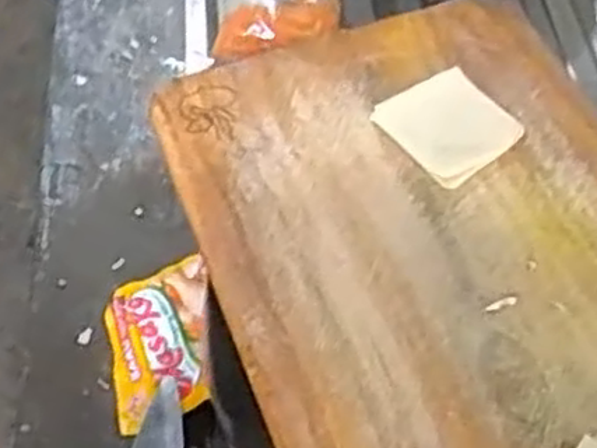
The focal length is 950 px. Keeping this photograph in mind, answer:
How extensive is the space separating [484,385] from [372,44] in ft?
0.578

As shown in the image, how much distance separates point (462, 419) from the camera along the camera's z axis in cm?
32.1

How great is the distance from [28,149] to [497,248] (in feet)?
4.745

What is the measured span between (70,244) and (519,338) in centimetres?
32.0

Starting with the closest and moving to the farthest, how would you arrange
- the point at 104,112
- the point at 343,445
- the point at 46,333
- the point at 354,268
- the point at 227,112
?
the point at 343,445
the point at 354,268
the point at 227,112
the point at 46,333
the point at 104,112

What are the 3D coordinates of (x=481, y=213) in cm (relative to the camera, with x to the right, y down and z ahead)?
(7.3, -0.4, 37.5)

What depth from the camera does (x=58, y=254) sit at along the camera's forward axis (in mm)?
571

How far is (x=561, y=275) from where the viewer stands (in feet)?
1.161

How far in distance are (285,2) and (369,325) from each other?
0.366 metres

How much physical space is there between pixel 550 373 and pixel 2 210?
147.1cm

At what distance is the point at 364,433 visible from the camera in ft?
1.050

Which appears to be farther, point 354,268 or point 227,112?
point 227,112

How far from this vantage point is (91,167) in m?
0.606

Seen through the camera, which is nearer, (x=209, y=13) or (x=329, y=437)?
(x=329, y=437)

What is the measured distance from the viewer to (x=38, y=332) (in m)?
0.539

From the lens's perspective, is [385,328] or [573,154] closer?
[385,328]

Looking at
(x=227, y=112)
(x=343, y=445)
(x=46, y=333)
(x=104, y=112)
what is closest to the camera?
(x=343, y=445)

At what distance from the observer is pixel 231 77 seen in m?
0.421

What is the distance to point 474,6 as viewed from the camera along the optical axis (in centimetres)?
44.7

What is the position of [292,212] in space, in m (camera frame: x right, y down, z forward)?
(-0.002, -0.005, 0.376)

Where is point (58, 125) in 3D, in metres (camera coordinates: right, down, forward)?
(-0.157, -0.065, 0.630)

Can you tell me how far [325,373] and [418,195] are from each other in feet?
0.290

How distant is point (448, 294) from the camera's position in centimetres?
35.1
